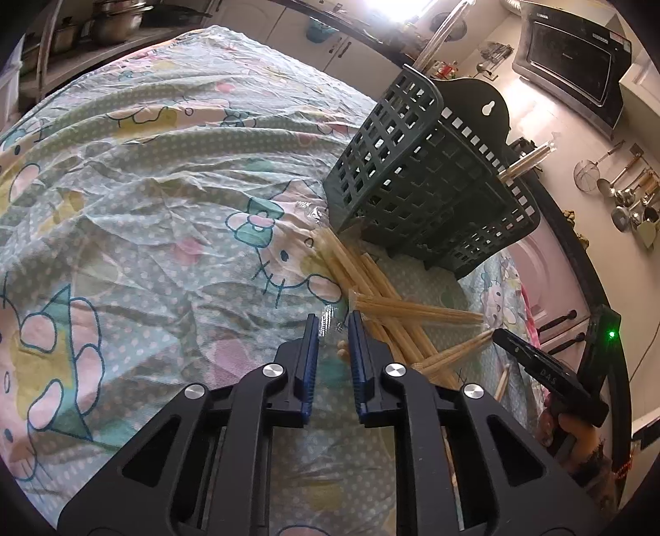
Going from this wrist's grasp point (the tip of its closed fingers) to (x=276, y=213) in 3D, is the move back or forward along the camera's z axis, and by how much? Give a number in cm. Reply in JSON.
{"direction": "forward", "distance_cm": 2.5}

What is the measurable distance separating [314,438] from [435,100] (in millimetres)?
175

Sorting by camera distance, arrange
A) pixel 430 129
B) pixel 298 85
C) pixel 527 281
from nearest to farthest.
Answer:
pixel 430 129 < pixel 298 85 < pixel 527 281

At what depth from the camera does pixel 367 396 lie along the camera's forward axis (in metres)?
0.073

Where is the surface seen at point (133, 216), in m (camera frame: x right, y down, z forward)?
(-0.101, -0.024, 0.101)

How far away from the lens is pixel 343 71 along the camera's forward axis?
1.212 m

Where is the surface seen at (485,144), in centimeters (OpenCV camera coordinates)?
(14.7, -11.2, 18.9)

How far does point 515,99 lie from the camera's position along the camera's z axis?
1.016m

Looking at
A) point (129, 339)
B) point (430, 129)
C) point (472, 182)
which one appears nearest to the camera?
point (129, 339)

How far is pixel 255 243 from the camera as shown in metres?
0.136

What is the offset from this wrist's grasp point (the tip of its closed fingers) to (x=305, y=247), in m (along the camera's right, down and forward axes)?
(-0.014, -0.044, 0.025)

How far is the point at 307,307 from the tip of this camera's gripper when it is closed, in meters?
0.016

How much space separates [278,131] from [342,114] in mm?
172

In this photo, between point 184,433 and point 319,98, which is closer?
point 184,433

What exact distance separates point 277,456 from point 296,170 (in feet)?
0.629

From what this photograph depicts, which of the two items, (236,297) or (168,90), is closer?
(236,297)

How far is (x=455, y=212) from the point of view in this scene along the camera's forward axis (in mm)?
170

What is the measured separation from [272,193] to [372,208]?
0.067m

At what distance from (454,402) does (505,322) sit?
0.917 feet

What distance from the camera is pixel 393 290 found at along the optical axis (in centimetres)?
17.1

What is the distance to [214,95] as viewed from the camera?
0.193 meters

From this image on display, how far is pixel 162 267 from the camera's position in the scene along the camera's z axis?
100 mm

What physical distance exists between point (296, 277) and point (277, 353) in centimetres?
5.4

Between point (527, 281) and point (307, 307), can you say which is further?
point (527, 281)

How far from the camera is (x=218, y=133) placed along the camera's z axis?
0.523 feet

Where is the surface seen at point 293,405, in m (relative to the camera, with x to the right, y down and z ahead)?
(-0.011, 0.043, 0.068)

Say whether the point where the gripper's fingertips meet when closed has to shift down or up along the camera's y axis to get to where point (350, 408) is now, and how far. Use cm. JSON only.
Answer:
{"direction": "down", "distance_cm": 3.9}
